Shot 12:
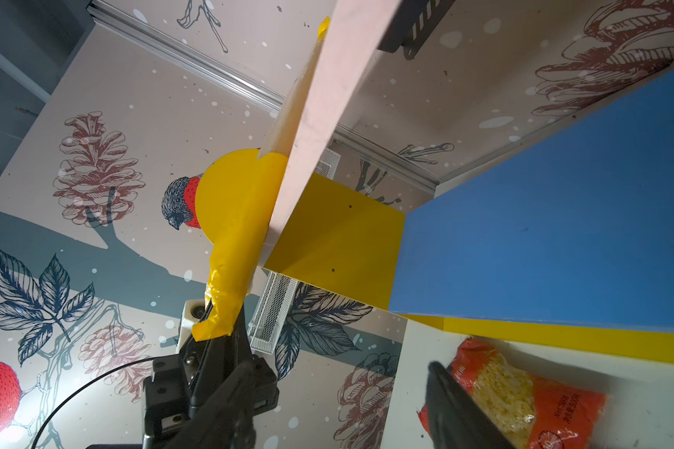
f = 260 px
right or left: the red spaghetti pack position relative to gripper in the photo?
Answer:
right
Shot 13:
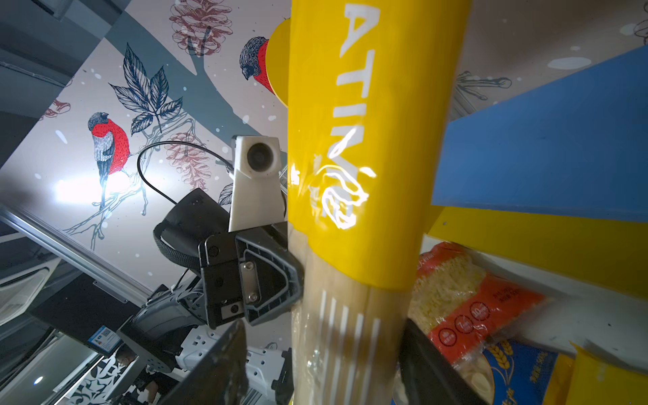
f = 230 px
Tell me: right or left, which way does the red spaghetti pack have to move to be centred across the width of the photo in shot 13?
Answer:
left
